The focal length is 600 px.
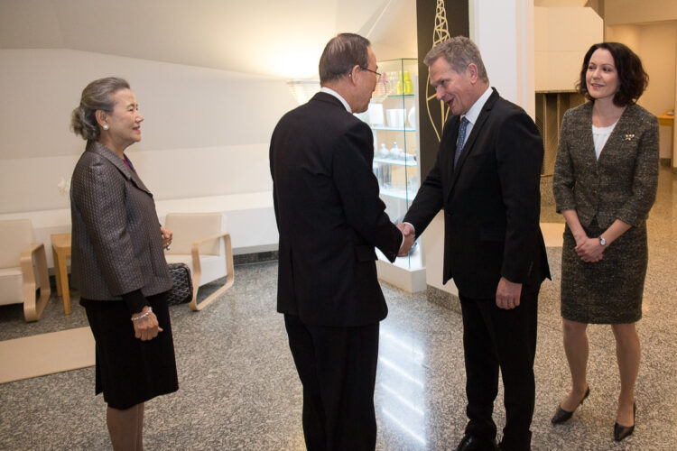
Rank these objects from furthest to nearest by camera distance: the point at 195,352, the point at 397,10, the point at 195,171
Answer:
the point at 195,171 > the point at 397,10 > the point at 195,352

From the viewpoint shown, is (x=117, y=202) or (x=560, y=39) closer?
(x=117, y=202)

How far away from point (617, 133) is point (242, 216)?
15.2 feet

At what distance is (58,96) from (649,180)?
21.6ft

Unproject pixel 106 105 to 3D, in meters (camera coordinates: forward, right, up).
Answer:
(2.34, -0.90, 0.47)

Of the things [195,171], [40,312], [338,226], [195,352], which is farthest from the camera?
[195,171]

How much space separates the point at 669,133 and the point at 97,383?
12.6 metres

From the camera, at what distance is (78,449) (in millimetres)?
3102

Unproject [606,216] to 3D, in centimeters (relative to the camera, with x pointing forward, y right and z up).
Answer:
(264, 118, 4)

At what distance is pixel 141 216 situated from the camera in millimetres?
2359

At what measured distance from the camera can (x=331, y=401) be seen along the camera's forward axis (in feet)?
6.97

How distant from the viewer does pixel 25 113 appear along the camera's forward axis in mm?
6984

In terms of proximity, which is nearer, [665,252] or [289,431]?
[289,431]

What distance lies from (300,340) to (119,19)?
5630mm

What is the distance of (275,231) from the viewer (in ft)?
22.1

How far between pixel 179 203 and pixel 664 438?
586 cm

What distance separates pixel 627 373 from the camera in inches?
110

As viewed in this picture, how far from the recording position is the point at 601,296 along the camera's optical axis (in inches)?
107

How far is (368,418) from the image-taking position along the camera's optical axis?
2195 millimetres

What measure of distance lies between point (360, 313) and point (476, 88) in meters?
0.97

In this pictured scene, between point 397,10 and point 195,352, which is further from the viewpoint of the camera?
point 397,10

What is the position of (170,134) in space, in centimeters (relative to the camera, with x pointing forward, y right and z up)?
(749, -211, 113)

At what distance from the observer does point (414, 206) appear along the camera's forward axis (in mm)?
2689
